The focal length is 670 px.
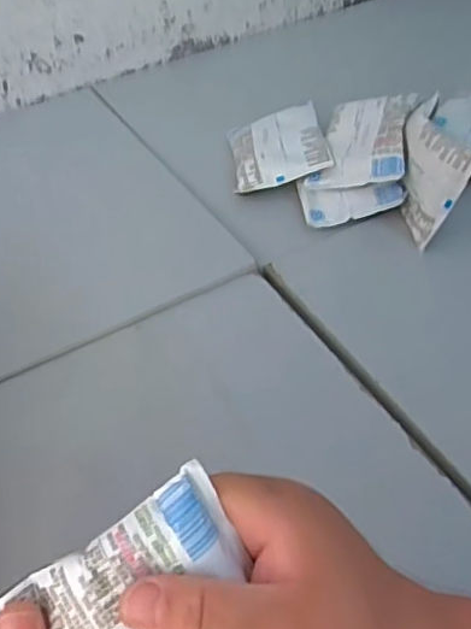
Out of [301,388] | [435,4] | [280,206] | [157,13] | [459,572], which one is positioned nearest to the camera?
[459,572]

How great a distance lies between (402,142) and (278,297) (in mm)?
188

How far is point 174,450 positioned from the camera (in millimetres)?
470

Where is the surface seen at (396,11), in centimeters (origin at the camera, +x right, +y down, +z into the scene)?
(25.1, -47.0, 101.3)

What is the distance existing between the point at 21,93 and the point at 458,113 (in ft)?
1.650

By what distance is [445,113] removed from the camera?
656mm

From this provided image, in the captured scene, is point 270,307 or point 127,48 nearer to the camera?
point 270,307

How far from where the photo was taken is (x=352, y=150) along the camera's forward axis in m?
0.624

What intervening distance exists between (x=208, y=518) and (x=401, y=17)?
962 mm

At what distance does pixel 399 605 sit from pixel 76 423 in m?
0.271

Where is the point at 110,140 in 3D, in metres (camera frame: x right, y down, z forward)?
(-0.145, -0.202, 0.758)

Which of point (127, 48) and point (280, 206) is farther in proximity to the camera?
point (127, 48)

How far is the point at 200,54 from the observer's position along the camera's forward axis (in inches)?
34.74

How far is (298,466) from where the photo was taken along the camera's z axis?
46.0 centimetres

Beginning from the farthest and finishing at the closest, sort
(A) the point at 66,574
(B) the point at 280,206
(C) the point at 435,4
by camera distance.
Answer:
(C) the point at 435,4 → (B) the point at 280,206 → (A) the point at 66,574

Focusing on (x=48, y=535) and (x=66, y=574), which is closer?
(x=66, y=574)

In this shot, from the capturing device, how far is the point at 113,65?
82.5 cm

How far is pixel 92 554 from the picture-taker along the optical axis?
10.48 inches

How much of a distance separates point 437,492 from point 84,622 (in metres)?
0.256

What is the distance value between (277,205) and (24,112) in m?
0.367

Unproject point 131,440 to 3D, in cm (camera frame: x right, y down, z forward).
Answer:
(-7.2, 8.7, 47.4)

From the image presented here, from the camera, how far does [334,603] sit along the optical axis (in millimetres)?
262

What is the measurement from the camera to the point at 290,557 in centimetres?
27.0
